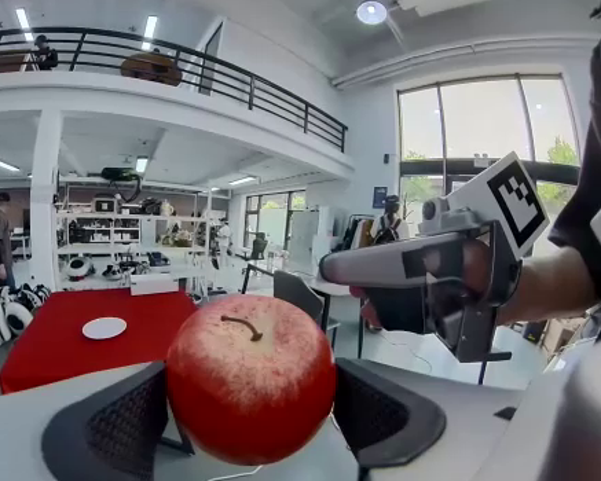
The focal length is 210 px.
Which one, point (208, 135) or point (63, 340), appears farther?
point (208, 135)

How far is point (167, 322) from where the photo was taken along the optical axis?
632 millimetres

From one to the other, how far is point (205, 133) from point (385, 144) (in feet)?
12.347

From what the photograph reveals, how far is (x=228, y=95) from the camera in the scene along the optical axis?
2.785m

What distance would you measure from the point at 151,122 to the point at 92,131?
158.7 cm

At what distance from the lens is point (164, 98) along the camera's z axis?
1919 millimetres

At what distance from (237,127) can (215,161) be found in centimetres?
208.3

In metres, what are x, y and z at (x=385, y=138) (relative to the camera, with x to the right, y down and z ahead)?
(1.951, -2.263, 4.471)

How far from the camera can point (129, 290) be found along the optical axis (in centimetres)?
81.9

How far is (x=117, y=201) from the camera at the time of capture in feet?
6.425

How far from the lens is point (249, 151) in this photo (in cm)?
406.3

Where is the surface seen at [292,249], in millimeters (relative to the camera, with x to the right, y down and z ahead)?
(-213, 235, 5594)

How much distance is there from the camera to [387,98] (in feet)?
14.346

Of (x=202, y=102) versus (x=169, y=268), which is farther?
(x=169, y=268)

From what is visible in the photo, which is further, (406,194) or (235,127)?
(406,194)

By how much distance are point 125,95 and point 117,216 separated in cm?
148.9

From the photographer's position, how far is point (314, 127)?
4.264 m

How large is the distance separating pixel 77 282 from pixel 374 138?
5984 millimetres

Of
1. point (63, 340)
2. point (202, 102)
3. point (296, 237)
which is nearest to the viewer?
point (63, 340)

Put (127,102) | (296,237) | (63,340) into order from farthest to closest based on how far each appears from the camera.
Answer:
1. (296,237)
2. (127,102)
3. (63,340)

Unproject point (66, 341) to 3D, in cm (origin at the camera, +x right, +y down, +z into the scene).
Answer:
(-69.6, 30.4, 33.4)

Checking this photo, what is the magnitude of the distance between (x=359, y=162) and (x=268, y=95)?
2.524 metres

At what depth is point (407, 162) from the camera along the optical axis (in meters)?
4.424
